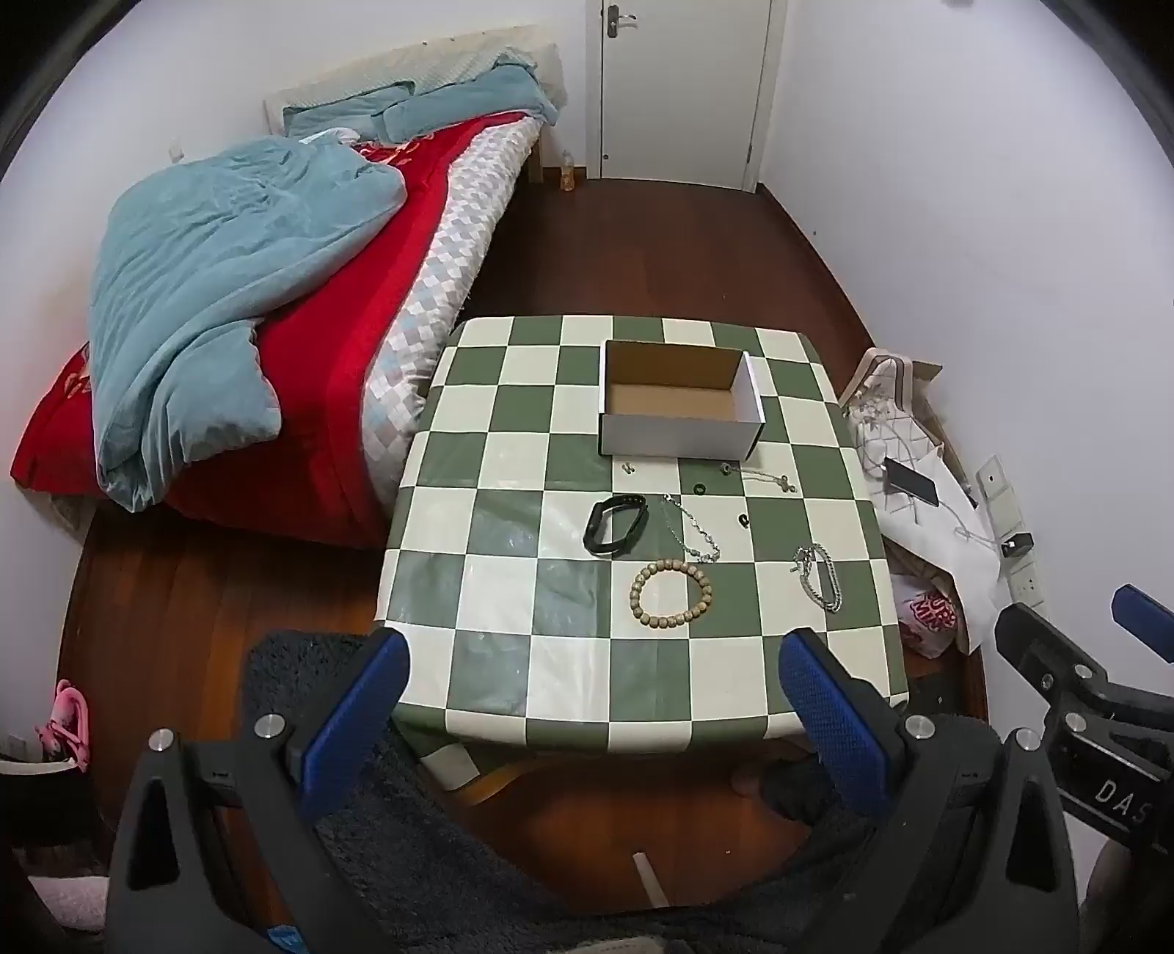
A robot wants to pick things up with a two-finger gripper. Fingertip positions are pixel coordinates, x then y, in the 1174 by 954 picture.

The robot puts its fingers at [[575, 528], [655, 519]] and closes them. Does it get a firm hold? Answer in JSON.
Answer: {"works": true}

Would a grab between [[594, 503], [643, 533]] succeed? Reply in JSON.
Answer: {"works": true}

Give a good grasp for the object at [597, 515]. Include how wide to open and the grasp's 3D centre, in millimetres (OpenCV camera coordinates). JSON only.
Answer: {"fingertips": [[586, 509], [642, 537]], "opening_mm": 68, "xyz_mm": [23, 26, 476]}

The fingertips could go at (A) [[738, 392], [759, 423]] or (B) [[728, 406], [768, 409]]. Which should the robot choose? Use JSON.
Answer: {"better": "B", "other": "finger_hits_object"}

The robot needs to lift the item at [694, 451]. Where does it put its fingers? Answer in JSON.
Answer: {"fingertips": [[726, 399], [767, 404]]}

